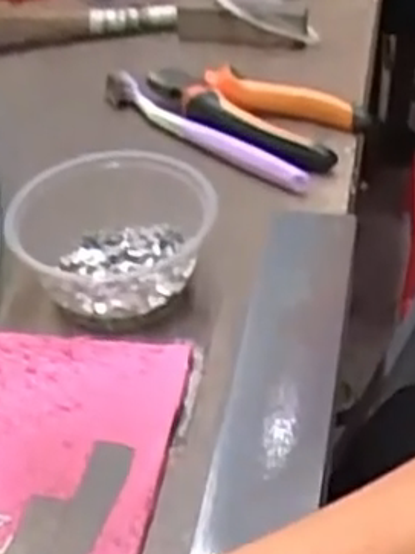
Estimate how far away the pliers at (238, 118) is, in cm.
62.2
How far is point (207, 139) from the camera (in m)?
0.61
